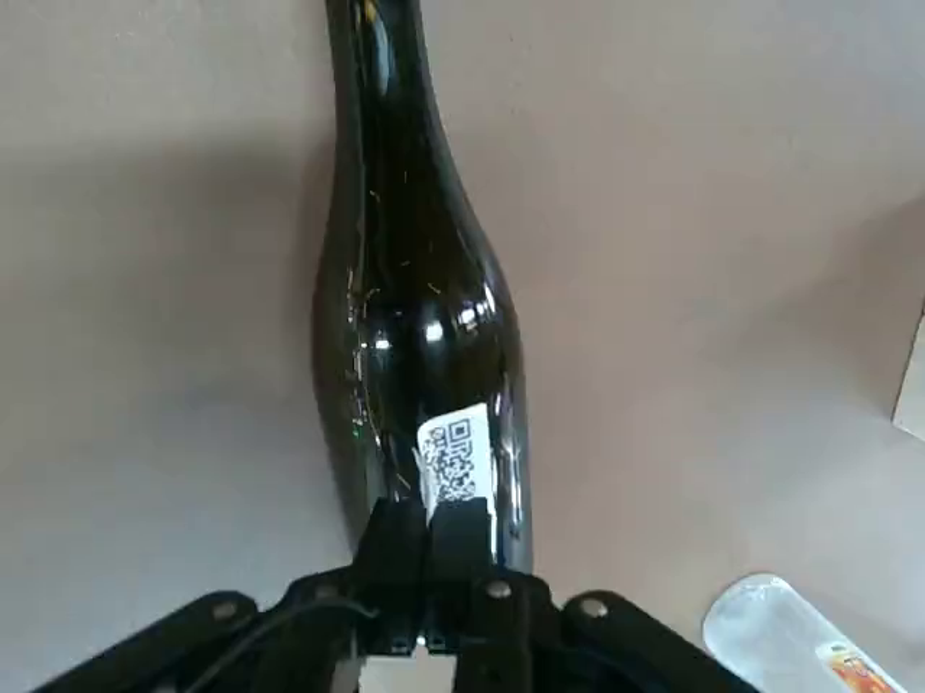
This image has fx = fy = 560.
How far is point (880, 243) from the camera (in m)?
0.362
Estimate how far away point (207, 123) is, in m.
0.205
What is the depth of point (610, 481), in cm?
36.2
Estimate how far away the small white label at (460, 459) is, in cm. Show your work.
True size ≈ 2.7 cm
Edges: (418, 464), (490, 456)
Size in pixels = √((490 - 418)² + (464 - 456)²) = 72 px
Depth = focal length · true size / size in pixels = 560 · 2.7 / 72 = 21.0 cm
